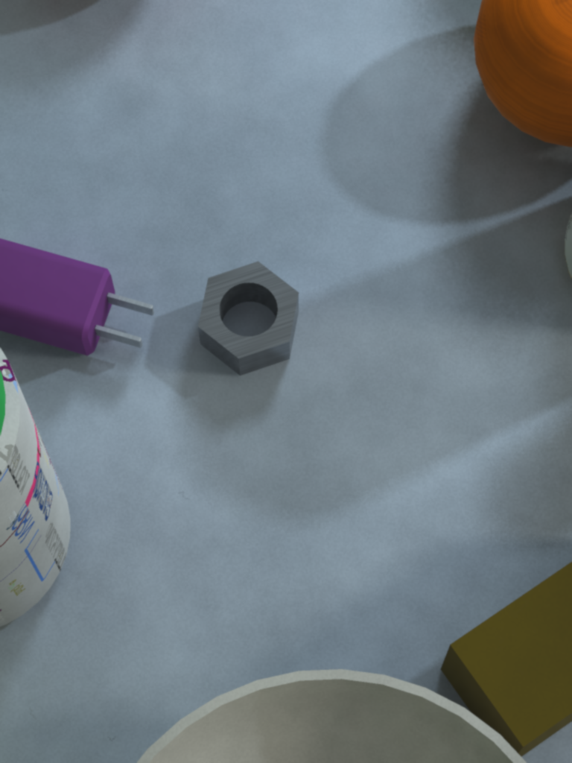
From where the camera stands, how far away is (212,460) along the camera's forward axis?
613 millimetres

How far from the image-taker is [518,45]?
0.603 m

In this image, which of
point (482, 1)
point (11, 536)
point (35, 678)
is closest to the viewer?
point (11, 536)

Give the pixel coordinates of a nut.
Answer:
(243, 290)

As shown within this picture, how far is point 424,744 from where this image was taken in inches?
21.75

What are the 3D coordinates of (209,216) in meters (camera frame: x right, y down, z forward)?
(-0.028, -0.060, 0.645)

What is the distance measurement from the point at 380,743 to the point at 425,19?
0.909ft

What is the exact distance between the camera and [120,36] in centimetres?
67.1

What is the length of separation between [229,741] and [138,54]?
0.265m

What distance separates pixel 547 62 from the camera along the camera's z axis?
59.9cm

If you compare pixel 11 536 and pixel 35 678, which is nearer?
pixel 11 536

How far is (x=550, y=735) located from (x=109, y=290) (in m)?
0.213

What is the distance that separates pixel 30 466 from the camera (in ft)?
1.682

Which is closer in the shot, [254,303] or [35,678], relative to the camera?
[35,678]

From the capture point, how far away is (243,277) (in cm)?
61.8

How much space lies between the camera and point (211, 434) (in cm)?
61.6

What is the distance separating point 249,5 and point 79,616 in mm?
242

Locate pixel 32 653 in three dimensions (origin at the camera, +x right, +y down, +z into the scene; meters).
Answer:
(-0.084, 0.090, 0.590)
